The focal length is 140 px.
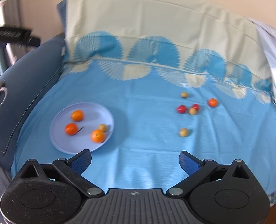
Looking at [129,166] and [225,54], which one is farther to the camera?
[225,54]

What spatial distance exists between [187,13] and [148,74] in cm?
38.7

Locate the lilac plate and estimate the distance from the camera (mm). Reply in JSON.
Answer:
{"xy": [63, 143], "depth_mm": 343}

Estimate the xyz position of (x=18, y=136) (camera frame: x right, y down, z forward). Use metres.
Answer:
(-0.399, 0.076, 0.328)

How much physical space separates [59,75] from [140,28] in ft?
1.524

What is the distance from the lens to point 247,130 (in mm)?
437

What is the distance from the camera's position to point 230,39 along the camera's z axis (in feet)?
1.840

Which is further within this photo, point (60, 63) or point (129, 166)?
point (60, 63)

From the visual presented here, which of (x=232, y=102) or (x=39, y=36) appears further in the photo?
(x=39, y=36)

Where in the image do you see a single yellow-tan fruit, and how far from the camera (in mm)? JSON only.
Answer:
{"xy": [183, 132], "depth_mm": 396}

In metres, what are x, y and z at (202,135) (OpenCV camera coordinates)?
(0.209, 0.074, 0.411)

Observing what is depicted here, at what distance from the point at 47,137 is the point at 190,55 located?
732 millimetres

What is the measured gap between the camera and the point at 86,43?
595 mm

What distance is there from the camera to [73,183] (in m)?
0.060

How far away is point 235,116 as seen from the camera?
0.491 meters

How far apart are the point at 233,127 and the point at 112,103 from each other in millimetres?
476

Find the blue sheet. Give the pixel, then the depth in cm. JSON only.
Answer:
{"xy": [146, 143], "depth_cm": 38.2}

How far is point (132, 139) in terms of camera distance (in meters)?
0.385

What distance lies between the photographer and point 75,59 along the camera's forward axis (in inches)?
24.76

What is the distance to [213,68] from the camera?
2.166 feet

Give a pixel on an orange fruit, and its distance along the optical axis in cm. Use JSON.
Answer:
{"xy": [213, 102], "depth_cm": 50.4}
